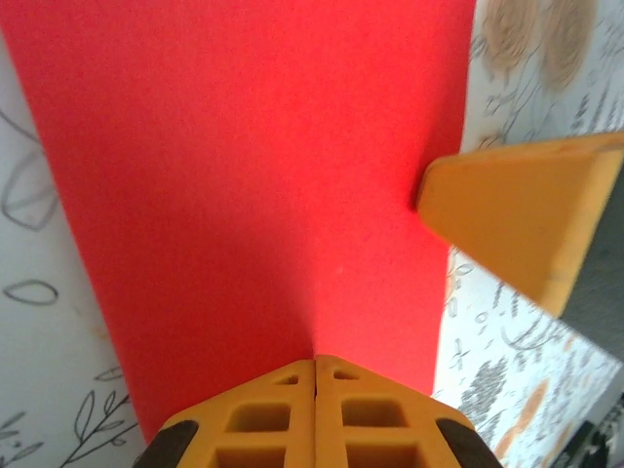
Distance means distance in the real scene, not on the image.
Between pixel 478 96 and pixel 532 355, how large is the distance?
18.1 cm

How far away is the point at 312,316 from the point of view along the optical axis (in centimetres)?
8.8

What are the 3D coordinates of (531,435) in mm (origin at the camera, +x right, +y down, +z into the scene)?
(171, 153, 289)

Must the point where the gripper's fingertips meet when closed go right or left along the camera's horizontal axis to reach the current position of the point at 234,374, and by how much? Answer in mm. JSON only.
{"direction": "left", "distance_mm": 17}

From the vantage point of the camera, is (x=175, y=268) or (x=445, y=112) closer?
(x=175, y=268)

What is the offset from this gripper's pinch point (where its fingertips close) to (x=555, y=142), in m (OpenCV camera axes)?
(0.061, -0.058, 0.003)

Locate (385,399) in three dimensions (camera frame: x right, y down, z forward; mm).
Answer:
(14, 31, 71)

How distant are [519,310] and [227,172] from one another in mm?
173

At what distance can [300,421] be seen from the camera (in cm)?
6.3

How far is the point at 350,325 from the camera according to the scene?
0.098m

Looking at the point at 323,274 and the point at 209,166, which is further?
the point at 323,274

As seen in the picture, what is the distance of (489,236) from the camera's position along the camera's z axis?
0.086 metres

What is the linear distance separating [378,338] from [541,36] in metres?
0.106

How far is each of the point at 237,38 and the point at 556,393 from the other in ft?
1.152

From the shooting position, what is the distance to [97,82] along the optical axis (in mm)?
49

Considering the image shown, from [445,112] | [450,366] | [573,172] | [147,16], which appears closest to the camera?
[147,16]

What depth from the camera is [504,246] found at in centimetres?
8.4

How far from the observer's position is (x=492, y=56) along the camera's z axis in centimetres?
10.5

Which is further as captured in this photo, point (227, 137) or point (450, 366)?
point (450, 366)

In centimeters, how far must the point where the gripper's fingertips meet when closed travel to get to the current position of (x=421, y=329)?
4.8

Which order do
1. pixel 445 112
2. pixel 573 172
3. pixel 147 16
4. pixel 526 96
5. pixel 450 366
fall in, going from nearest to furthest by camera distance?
pixel 147 16 < pixel 573 172 < pixel 445 112 < pixel 526 96 < pixel 450 366

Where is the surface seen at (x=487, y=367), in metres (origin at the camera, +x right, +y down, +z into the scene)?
(0.085, 0.063, 0.181)

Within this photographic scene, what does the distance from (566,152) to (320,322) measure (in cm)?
6.3

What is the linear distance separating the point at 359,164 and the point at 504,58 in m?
0.063

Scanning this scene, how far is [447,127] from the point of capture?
0.101 metres

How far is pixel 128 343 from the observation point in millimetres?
62

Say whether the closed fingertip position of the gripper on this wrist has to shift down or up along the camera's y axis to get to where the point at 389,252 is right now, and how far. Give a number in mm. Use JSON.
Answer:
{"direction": "up", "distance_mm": 30}
